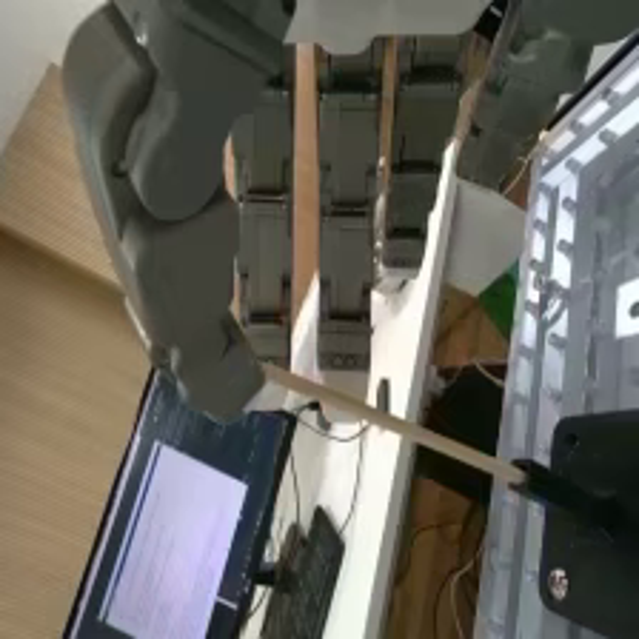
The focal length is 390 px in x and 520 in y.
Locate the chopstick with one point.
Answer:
(383, 420)

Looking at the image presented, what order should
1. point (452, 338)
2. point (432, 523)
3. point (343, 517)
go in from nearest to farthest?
point (343, 517) < point (432, 523) < point (452, 338)

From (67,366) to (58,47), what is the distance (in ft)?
5.305

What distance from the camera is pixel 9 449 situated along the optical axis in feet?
7.122

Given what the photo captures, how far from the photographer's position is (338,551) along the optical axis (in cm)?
60.8

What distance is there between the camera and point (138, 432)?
0.825 m

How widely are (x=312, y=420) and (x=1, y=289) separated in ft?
7.594

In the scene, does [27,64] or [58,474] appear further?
[27,64]

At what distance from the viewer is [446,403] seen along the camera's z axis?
3.117 ft

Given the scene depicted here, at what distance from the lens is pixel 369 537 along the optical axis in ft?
1.757

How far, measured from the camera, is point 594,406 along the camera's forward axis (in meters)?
0.211

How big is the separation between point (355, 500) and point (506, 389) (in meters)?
0.412

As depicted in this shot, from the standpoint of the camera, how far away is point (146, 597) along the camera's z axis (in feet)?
2.544

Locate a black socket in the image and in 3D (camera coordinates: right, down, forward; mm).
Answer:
(557, 489), at (98, 54, 163)

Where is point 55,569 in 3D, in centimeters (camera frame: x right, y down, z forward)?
(-148.0, 104.6, 214.0)

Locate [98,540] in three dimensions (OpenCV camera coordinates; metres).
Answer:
(-0.459, 0.343, 0.791)

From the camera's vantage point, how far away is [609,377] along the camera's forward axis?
0.209 m

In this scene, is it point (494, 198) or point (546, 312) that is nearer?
point (546, 312)

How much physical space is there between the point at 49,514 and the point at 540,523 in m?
2.665
